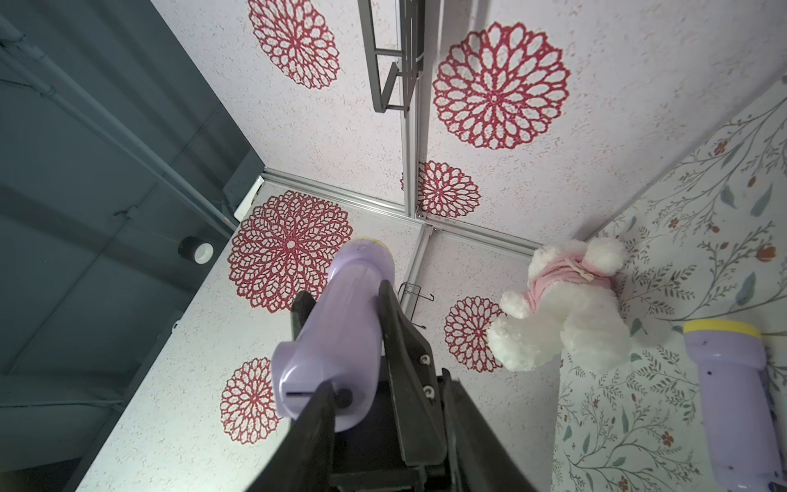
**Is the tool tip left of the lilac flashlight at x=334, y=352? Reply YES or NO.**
NO.

